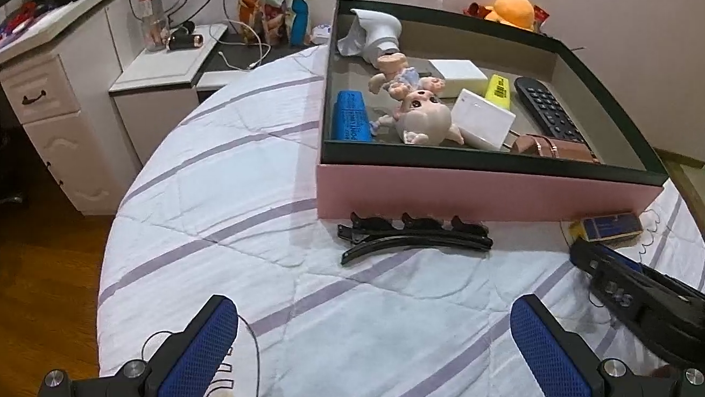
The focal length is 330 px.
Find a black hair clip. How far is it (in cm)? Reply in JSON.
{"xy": [371, 235], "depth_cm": 18.5}
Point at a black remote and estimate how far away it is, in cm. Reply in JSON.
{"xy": [535, 96], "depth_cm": 29.1}
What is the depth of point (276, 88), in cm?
27.7
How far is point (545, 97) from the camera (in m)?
0.293
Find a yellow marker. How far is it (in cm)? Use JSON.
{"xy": [500, 86], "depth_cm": 29.7}
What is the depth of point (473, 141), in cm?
23.7
